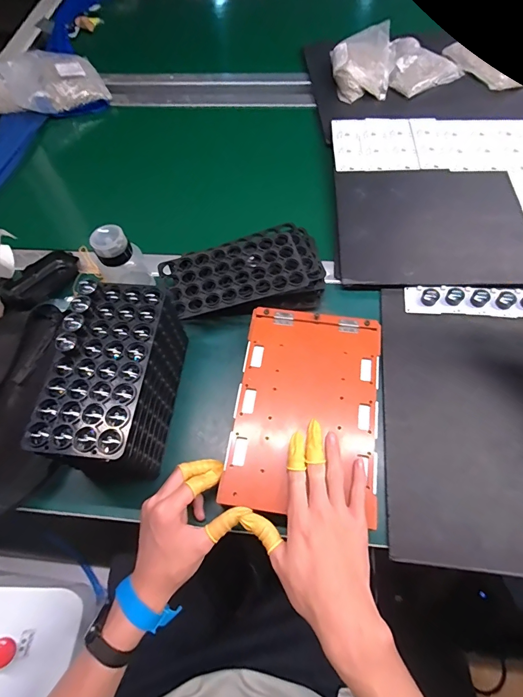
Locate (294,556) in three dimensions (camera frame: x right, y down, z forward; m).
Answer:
(0.031, 0.193, 0.350)

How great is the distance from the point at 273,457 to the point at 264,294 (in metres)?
0.219

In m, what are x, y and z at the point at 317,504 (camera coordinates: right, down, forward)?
(0.056, 0.156, 0.376)

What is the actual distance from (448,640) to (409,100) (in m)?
1.116

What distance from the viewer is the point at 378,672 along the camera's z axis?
0.966ft

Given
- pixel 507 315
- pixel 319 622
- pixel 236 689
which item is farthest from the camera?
pixel 507 315

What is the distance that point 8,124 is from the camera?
0.786 meters

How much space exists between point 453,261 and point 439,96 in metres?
0.401

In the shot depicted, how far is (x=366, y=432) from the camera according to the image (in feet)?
1.400

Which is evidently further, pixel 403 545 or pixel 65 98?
pixel 65 98

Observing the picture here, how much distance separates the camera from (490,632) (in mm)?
793

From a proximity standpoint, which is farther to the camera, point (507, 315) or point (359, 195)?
point (359, 195)

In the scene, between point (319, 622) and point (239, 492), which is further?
point (239, 492)

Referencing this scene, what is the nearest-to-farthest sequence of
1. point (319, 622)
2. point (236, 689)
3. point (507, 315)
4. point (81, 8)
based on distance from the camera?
point (319, 622), point (236, 689), point (507, 315), point (81, 8)

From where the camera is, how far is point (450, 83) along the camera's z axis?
74.2 centimetres

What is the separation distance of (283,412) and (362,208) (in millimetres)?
378

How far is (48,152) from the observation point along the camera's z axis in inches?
34.45

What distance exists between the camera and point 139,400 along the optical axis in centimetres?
38.3

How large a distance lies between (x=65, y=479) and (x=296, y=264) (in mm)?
405

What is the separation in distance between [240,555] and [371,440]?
300mm

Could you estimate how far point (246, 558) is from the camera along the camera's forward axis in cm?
56.8

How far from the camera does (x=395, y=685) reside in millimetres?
293

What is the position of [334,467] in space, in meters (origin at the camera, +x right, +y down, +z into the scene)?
(0.077, 0.126, 0.398)
